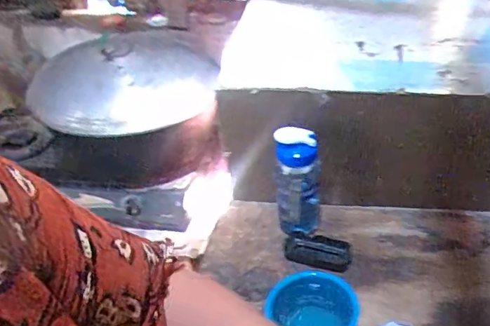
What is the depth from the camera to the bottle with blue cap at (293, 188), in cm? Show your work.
Opposite edges: (295, 127), (302, 235)
Physical size across the view ≈ 18.3 cm
Size in the image = √((302 - 295)² + (235 - 127)²) = 108 px
Focal length ≈ 460 px
Depth = focal length × physical size / size in the image = 460 × 18.3 / 108 = 77.9 cm
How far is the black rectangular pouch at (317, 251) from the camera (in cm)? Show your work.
Opposite edges: (283, 245), (352, 258)
Physical size across the view ≈ 12.2 cm
Size in the image = √((352 - 283)² + (258 - 245)²) = 70 px
Depth = focal length × physical size / size in the image = 460 × 12.2 / 70 = 80.2 cm
